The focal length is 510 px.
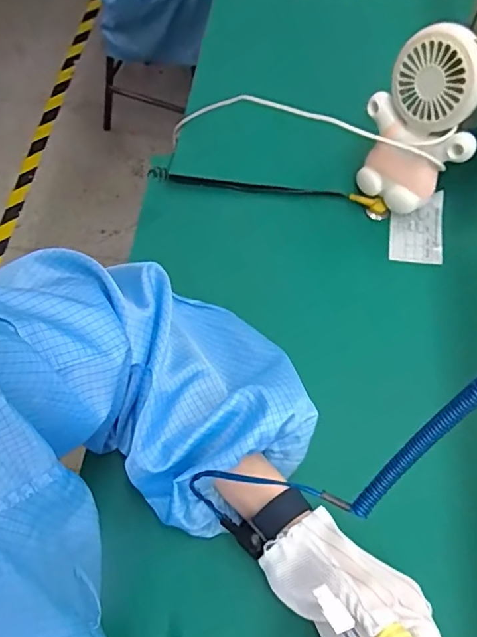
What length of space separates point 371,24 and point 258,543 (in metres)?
0.836

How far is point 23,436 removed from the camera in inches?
9.01

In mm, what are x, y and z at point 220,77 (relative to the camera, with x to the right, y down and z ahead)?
(-37, -412, 933)

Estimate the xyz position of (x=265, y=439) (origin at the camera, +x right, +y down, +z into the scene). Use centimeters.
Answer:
(1.6, 8.1, 33.4)

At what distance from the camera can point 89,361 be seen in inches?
11.72

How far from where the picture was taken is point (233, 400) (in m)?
0.356

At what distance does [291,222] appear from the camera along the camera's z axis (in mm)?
551

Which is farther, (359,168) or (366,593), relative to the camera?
(359,168)

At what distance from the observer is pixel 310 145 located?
1.814 ft

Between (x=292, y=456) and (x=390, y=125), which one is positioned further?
(x=390, y=125)

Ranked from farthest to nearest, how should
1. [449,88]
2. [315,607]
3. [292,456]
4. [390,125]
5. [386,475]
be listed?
[390,125] → [449,88] → [292,456] → [315,607] → [386,475]

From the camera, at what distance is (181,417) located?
37.4 centimetres

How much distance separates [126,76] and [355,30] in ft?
4.043

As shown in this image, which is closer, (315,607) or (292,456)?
(315,607)

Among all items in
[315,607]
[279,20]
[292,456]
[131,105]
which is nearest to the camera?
[315,607]

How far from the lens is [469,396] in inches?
9.61

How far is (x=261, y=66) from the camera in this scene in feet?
3.036

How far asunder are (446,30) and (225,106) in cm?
21.9

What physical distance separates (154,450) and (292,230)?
291mm

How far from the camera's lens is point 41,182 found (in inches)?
65.21

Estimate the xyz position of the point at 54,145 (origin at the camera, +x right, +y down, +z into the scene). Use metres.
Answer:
(-0.637, -0.581, 1.763)

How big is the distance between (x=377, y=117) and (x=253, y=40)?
448 millimetres

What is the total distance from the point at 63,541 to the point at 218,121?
1.503 ft
